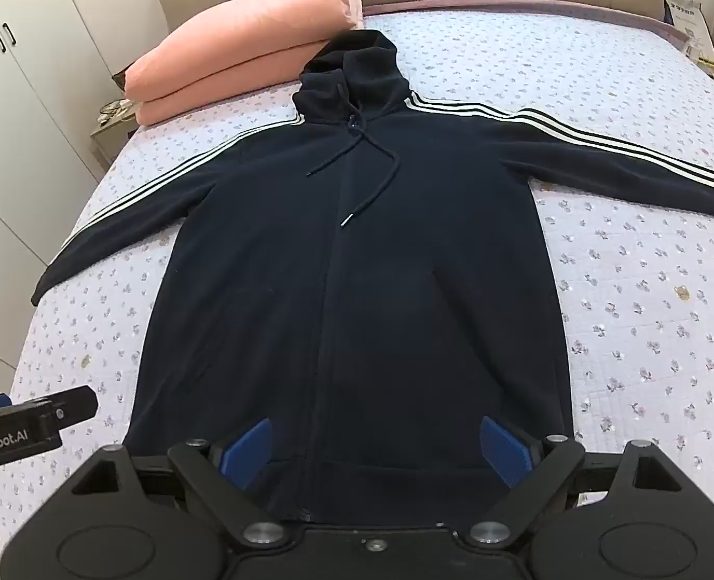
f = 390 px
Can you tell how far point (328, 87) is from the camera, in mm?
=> 576 mm
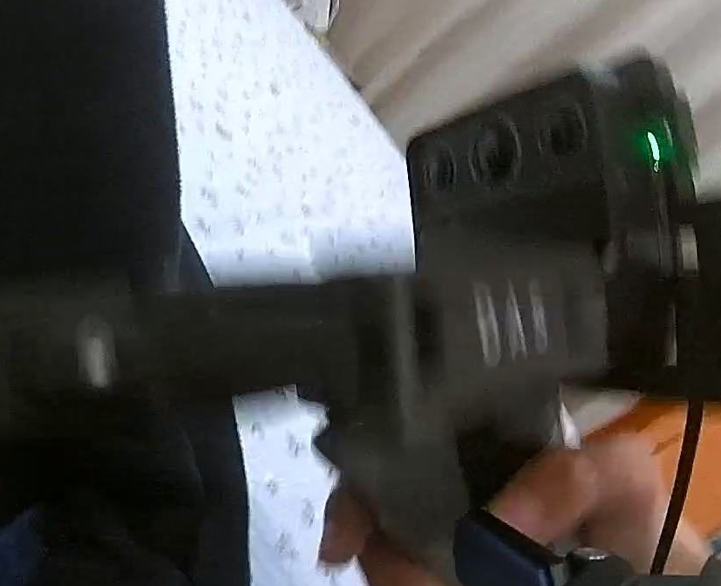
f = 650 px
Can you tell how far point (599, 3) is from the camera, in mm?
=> 1454 mm
